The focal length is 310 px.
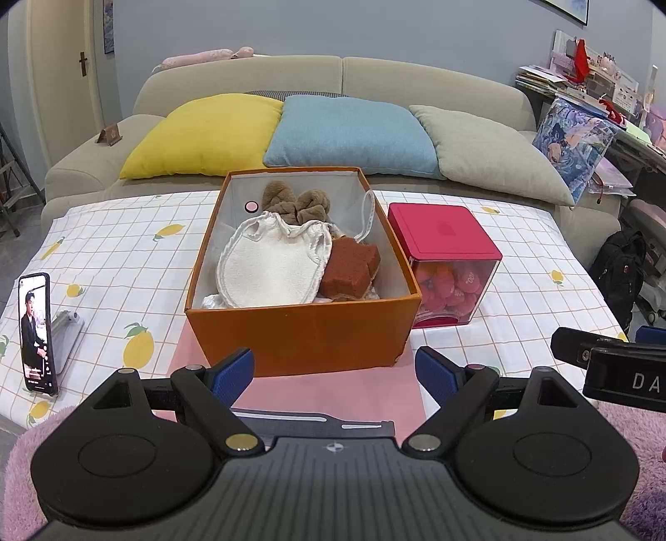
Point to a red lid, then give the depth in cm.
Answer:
(443, 231), 34.7 cm

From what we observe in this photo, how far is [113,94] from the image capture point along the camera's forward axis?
6.254 ft

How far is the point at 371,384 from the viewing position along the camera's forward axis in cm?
32.6

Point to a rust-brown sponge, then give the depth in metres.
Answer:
(352, 269), 0.337 metres

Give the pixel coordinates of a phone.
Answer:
(36, 333)

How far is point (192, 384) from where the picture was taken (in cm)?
8.4

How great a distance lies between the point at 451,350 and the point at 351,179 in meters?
0.305

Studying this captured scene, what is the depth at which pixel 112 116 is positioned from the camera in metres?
2.051

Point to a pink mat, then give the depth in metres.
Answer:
(333, 395), 0.314 metres

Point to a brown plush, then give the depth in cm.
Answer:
(314, 204), 42.5 cm

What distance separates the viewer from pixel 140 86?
1.173 meters

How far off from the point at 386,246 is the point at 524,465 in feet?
1.044

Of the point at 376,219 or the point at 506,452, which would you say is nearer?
the point at 506,452

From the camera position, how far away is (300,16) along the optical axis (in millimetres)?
1042

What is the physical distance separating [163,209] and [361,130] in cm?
48.9

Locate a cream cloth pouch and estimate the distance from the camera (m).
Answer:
[271,266], 0.349 m

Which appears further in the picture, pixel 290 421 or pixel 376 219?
pixel 376 219

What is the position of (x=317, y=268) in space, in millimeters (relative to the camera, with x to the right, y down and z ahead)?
(-16, -10, 341)

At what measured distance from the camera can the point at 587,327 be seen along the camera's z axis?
387 mm

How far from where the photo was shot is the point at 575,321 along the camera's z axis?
40.0 cm

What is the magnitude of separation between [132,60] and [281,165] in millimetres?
1345

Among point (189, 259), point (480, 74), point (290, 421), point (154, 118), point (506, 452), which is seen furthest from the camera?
point (480, 74)

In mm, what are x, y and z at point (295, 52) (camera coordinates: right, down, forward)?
(-173, -1053, 1164)
